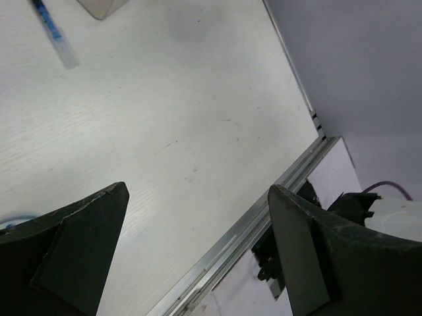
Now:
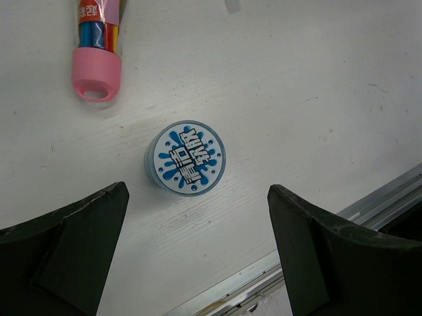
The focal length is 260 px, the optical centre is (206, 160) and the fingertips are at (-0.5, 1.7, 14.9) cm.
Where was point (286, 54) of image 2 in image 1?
[139, 104]
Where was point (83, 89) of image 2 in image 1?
out of view
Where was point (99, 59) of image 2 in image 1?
out of view
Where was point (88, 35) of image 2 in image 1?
out of view
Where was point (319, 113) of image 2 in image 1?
[181, 156]
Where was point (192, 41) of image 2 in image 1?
[22, 104]
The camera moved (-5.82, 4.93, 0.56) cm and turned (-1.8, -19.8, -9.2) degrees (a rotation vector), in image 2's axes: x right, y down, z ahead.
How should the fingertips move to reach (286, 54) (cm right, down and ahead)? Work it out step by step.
In image 1: (139, 104)
Lens distortion: small
With the camera's turn undone = (139, 104) rotated by (1.8, 19.8, 9.2) degrees = (240, 94)
Parallax in x = 240 - 286 = -46 px
Pixels from centre = 240 - 206 = 34 px
Depth = (focal length * move right - pixels from centre * move ahead) / parallax = (260 * (-5.82) - 34 * 0.56) / (-46) = (-1513.2 - 19.04) / (-46) = -1532.24 / (-46) = 33.3 cm
Right of the camera ~ 10.4 cm
Down from the camera ~ -13.8 cm
Offset = (right, down, depth) - fingertips = (10.4, -13.8, 33.3) - (-0.5, 1.7, 14.9) = (10.9, -15.5, 18.4) cm
Between the fingers? no
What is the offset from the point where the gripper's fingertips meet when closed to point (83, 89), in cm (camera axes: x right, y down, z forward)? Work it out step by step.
In image 1: out of view, so can't triangulate
Depth by eye ~ 23.2 cm
Right of the camera = (x - centre x) * depth / focal length = (83 - 206) * 23.2 / 260 = -11.0 cm
Down from the camera = (y - centre y) * depth / focal length = (89 - 160) * 23.2 / 260 = -6.3 cm
Offset = (right, down, depth) - fingertips = (-11.0, -6.3, 23.2) - (-0.5, 1.7, 14.9) = (-10.5, -8.0, 8.3) cm
Between the fingers? no
